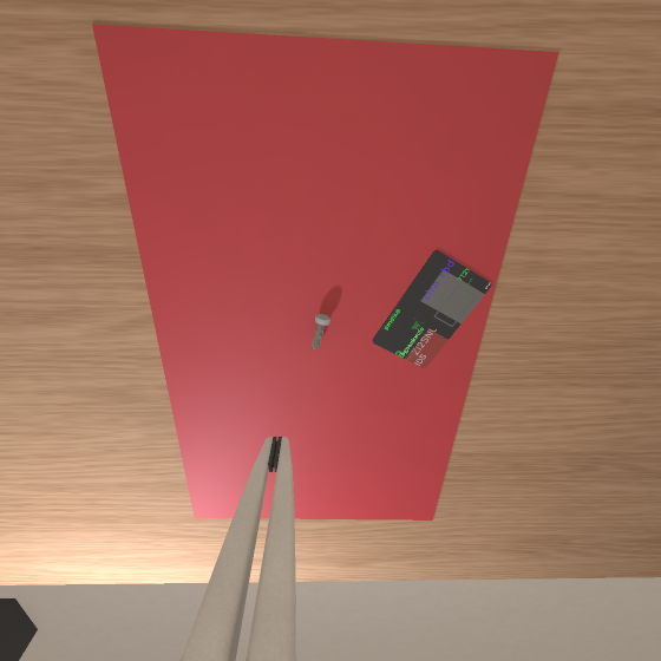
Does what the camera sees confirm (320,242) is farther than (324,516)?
No

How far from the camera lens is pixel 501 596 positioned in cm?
206.3

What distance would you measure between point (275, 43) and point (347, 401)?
25.5 cm

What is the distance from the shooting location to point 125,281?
250 mm

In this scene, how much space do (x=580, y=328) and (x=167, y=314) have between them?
12.91 inches

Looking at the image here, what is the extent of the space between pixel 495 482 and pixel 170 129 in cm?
41.4

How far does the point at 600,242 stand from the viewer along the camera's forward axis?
0.801 feet

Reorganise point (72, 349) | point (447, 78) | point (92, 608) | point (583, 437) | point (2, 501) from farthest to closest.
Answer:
point (92, 608) → point (2, 501) → point (583, 437) → point (72, 349) → point (447, 78)

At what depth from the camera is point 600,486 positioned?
359 millimetres

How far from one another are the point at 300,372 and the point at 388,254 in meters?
0.12

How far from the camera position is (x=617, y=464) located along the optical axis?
0.34 metres

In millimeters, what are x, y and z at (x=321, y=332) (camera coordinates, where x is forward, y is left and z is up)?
(263, 7, -1)

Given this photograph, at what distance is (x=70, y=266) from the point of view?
0.24 meters

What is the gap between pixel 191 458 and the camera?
329 mm

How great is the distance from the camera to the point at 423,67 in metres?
0.20

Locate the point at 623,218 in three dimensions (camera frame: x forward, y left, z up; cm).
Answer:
(23.7, -20.4, 7.8)

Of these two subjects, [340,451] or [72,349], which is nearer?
[72,349]
